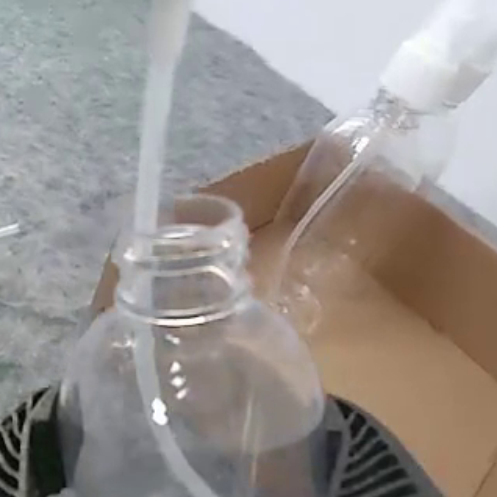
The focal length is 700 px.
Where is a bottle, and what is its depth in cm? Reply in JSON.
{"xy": [193, 435], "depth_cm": 10.8}
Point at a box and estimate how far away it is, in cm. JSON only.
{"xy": [452, 347], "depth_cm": 33.0}
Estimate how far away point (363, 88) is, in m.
0.477
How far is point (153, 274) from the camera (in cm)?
10.7
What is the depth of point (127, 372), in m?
0.110
